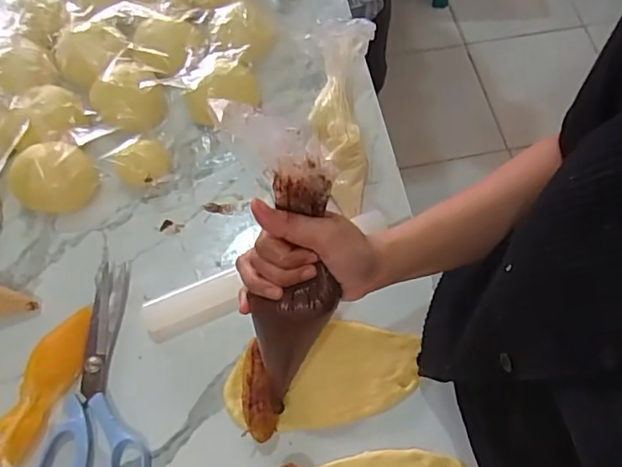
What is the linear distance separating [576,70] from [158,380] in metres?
1.729

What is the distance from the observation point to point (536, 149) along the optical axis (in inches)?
16.78

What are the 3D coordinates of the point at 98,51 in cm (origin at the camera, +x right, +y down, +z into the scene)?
(-21.1, -18.1, 57.7)

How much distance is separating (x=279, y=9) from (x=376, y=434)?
45.6 cm

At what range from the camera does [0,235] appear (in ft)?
1.784

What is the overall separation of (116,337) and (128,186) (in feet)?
0.475

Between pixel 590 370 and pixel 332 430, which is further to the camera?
pixel 332 430

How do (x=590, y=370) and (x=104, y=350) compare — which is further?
(x=104, y=350)

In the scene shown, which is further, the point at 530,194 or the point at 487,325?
the point at 530,194

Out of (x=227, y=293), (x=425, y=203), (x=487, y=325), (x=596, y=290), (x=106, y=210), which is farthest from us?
(x=425, y=203)

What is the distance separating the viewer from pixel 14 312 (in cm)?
49.5

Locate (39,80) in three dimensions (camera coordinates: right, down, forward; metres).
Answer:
(-0.265, -0.150, 0.570)

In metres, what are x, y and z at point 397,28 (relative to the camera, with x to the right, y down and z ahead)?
(0.270, -0.638, 1.742)

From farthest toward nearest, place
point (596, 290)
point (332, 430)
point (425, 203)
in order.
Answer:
point (425, 203)
point (332, 430)
point (596, 290)

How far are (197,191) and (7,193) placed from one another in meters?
0.177

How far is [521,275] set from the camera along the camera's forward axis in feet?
0.963

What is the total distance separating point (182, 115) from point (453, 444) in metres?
0.394

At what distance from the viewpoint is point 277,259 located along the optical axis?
1.198ft

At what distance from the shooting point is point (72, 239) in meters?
0.537

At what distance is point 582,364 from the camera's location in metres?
0.258

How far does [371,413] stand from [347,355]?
51 millimetres

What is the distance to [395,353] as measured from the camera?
18.56 inches

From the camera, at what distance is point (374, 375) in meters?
0.465
